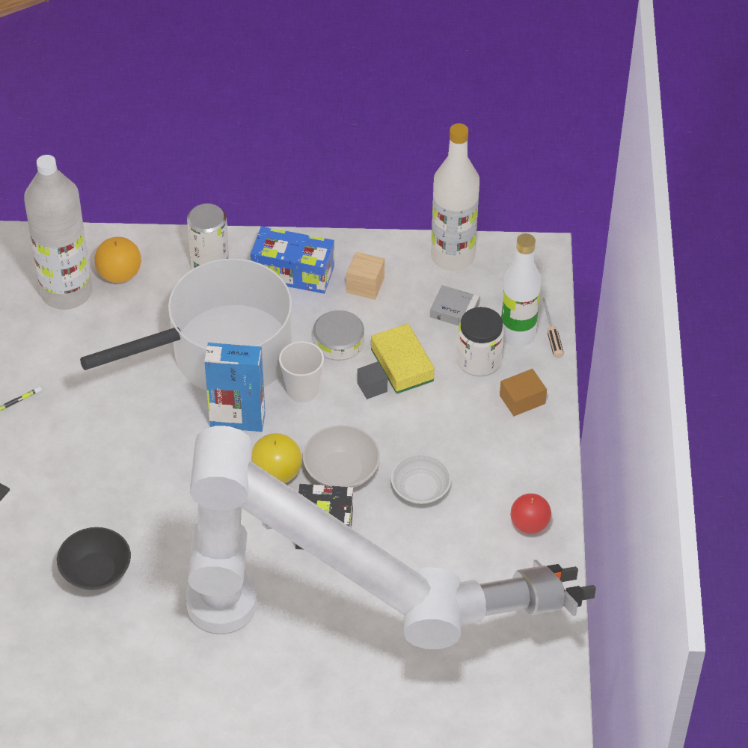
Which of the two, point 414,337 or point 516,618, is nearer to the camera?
point 516,618

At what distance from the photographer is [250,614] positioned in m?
3.327

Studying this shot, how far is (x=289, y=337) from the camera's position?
361.1 cm

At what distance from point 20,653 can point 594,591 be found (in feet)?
2.821

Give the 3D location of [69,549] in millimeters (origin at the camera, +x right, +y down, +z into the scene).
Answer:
(-468, 270, 3398)

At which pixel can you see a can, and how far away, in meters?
(339, 334), 3.650 meters

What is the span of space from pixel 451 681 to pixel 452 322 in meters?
0.691

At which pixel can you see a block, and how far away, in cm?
(523, 392), 357.2 cm

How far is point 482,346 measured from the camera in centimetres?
357.8

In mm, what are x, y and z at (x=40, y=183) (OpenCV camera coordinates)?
(-532, -304, 3527)

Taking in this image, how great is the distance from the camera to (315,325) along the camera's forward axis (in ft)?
12.023

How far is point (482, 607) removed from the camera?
317.2 cm

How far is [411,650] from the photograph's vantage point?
3.311m

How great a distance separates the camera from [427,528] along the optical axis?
3450mm

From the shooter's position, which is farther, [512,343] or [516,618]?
[512,343]

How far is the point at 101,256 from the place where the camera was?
146.42 inches

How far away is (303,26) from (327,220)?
0.624m

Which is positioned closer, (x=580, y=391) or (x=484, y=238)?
(x=484, y=238)

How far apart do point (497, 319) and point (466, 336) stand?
0.058m
